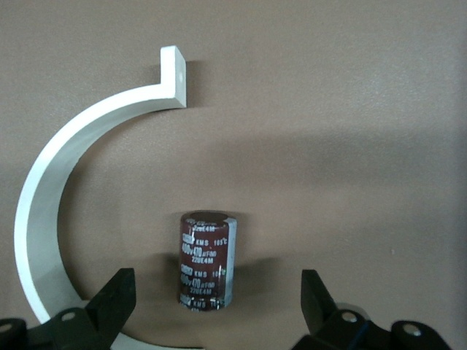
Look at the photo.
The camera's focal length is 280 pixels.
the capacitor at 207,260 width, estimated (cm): 2.8
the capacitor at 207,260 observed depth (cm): 14.1
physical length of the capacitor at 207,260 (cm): 5.1
